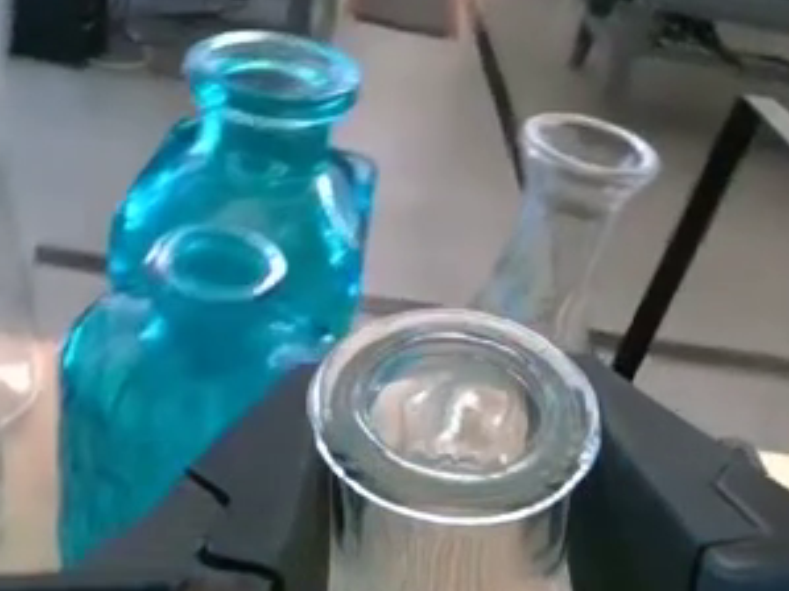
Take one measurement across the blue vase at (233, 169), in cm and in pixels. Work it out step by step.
Actual size ≈ 6.0 cm
Edges: (158, 152), (371, 200)
Size in pixels = sqrt((371 - 158)^2 + (200 - 152)^2) = 218 px
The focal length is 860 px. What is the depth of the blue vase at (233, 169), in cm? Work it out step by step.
Depth = focal length * actual size / size in pixels = 860 * 6.0 / 218 = 23.7 cm
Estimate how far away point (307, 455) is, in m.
0.082
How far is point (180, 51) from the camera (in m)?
3.064
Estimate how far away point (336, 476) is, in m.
0.087
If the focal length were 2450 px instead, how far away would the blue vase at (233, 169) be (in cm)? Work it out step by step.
Depth = focal length * actual size / size in pixels = 2450 * 6.0 / 218 = 67.4 cm
